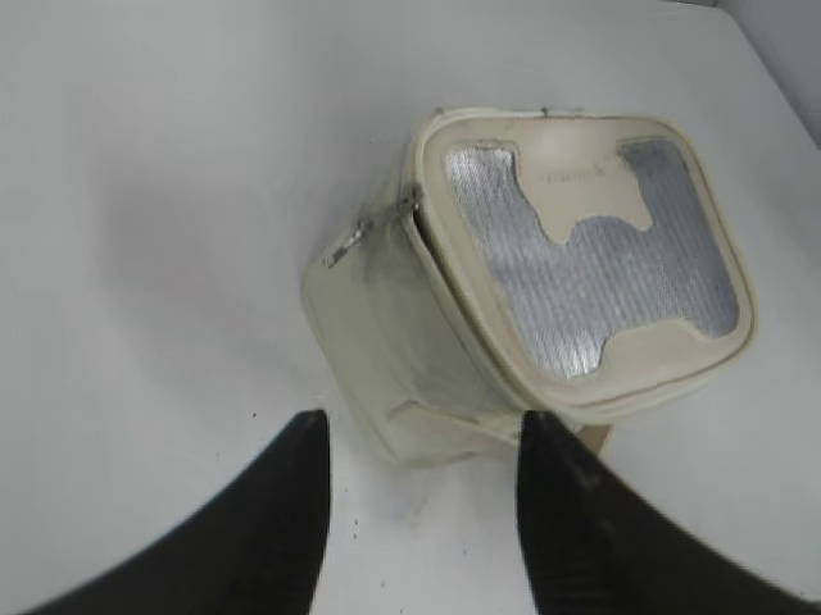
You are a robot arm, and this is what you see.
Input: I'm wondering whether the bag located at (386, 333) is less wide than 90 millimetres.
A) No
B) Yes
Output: A)
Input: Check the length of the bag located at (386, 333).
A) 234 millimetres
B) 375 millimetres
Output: A)
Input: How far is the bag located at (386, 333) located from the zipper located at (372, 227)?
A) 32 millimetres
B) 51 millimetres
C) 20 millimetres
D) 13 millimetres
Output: B)
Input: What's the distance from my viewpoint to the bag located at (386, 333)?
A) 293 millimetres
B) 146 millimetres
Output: A)
